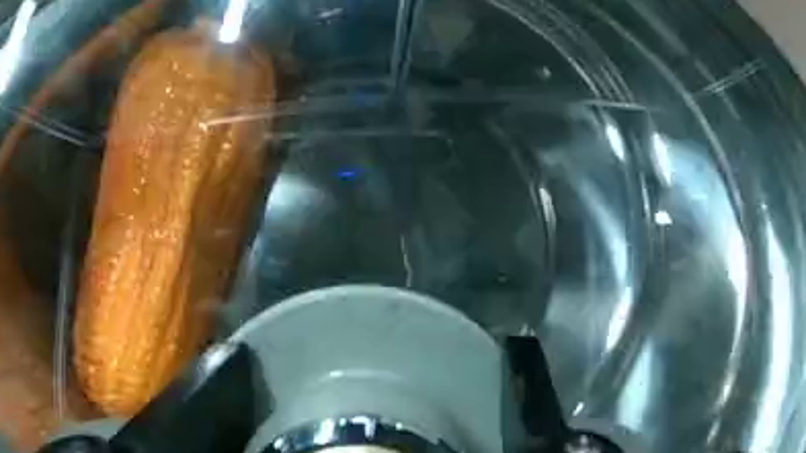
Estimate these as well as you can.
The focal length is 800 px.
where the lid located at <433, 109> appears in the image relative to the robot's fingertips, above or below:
Above.
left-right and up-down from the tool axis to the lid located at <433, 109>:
1.2 cm right; 3.8 cm up.
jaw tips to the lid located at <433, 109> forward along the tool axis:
12.3 cm.
